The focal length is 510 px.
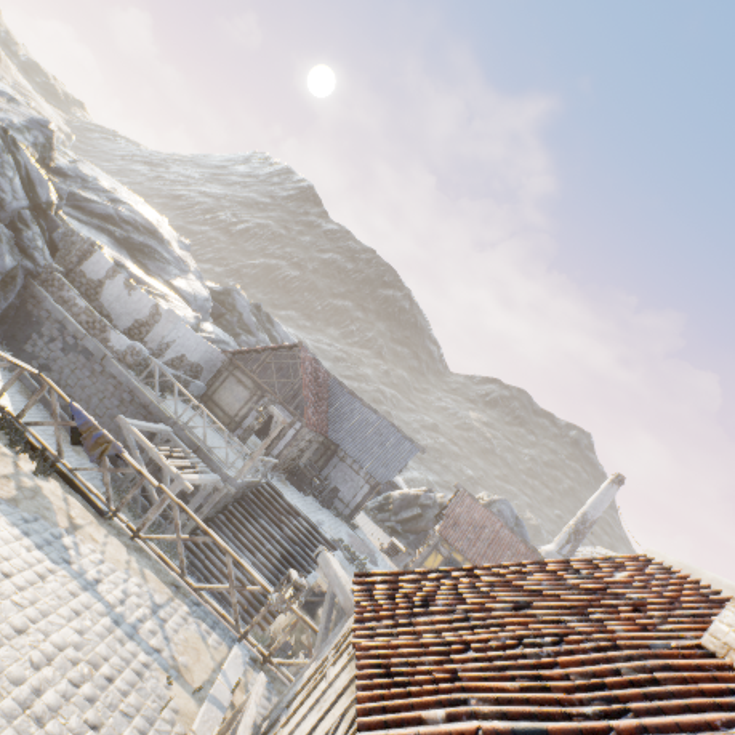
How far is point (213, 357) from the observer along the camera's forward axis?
86.6ft

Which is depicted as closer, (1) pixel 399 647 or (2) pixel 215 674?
(1) pixel 399 647

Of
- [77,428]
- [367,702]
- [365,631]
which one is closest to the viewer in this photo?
[367,702]

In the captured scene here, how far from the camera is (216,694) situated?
314 inches

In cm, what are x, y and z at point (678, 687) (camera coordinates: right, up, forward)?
(236, -246, 429)

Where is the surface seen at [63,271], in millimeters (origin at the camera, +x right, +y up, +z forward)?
(-14582, 4578, 22983)

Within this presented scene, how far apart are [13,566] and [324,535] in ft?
54.5

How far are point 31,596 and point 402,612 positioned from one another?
5064 millimetres

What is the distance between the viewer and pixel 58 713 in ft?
18.5

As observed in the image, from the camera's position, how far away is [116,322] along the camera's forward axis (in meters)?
22.8

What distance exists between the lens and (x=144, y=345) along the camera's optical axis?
22351 millimetres

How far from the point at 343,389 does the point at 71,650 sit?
2659cm

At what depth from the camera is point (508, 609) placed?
6.10 metres

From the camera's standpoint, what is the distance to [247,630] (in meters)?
9.87

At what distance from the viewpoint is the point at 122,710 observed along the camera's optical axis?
6.38 metres

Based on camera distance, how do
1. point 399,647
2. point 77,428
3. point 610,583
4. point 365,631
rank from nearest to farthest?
point 399,647
point 365,631
point 610,583
point 77,428

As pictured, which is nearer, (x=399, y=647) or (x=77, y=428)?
(x=399, y=647)

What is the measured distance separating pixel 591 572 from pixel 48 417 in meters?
20.5

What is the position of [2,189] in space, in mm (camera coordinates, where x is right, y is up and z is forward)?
(-16295, 7902, 21049)

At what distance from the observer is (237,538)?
20482 millimetres

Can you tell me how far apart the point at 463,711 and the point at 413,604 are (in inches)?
88.3

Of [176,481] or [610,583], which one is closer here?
[610,583]

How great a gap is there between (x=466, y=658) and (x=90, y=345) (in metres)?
21.2
